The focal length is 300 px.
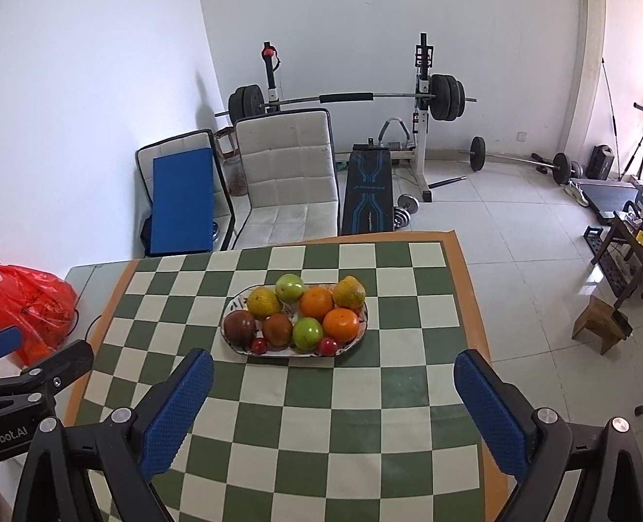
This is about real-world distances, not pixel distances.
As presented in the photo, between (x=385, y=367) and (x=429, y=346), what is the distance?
91 mm

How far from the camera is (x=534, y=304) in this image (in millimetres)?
1299

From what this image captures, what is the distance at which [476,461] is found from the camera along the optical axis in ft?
1.133

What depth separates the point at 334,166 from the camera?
1220mm

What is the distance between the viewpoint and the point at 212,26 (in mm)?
1617

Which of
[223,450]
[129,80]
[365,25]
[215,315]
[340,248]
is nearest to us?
[223,450]

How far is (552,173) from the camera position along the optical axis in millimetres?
2078

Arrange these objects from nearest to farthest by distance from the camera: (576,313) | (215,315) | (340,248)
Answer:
(215,315) → (340,248) → (576,313)

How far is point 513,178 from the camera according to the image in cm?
210.3

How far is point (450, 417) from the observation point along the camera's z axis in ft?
1.332

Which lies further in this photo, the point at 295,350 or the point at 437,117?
the point at 437,117

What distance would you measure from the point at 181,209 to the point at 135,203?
28.8 centimetres

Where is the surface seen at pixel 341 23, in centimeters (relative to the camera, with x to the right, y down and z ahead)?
(12.2, -167.0, 162.8)

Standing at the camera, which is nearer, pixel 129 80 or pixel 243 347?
pixel 243 347

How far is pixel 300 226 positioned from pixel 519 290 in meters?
1.212

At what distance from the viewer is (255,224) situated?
1289mm

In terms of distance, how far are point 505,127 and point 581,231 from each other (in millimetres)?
1094

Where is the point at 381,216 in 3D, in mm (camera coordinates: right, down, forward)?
(337, -251, 1677)

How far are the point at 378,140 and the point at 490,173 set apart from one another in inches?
39.16

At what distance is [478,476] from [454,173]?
7.488 ft

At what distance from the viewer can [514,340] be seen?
1192mm

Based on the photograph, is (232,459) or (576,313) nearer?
(232,459)

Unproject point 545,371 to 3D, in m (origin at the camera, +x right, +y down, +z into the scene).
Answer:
(1.039, 0.515, 1.044)
